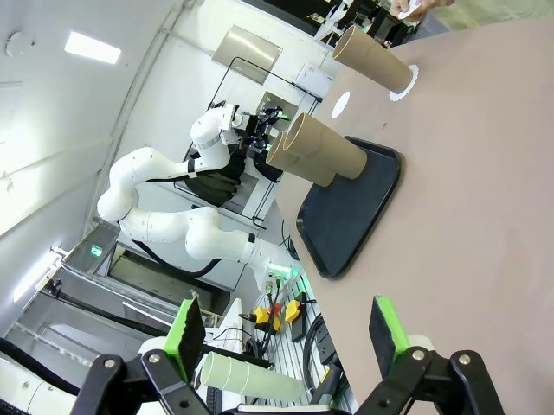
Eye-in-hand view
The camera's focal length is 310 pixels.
Camera-to-point x=512, y=305 range? No need to be exact.
Answer:
22 cm.
Camera-to-point x=144, y=139 range? No need to be exact.
Answer:
404 cm.
Camera-to-point x=54, y=62 range? No need to be exact.
Answer:
190 cm.
Camera-to-point x=94, y=194 range? No need to be exact.
Answer:
400 cm.
